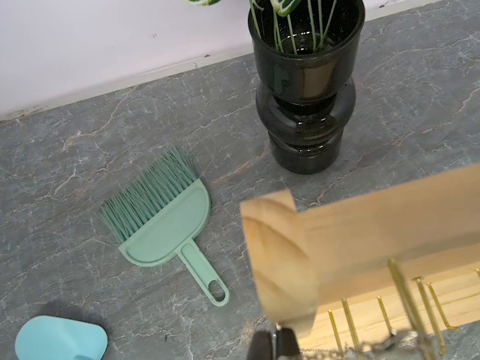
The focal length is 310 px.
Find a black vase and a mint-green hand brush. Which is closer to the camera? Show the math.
Black vase: at (305, 94), depth ≈ 26.1 cm
Mint-green hand brush: at (154, 217), depth ≈ 37.3 cm
Depths: 26.1 < 37.3
Answer: black vase
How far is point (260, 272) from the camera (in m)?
0.079
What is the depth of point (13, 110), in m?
0.500
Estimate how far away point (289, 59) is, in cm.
22.9
